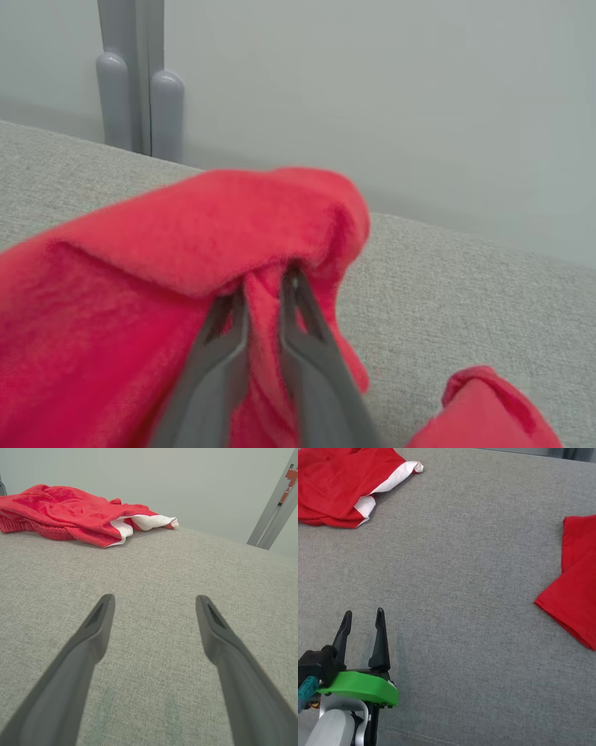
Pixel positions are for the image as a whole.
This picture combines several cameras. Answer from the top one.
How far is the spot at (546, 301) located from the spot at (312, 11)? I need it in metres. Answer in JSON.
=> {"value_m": 0.331}
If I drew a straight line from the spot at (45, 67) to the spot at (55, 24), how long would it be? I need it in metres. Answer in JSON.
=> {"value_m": 0.069}
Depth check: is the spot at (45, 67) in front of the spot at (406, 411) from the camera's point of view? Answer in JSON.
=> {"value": false}
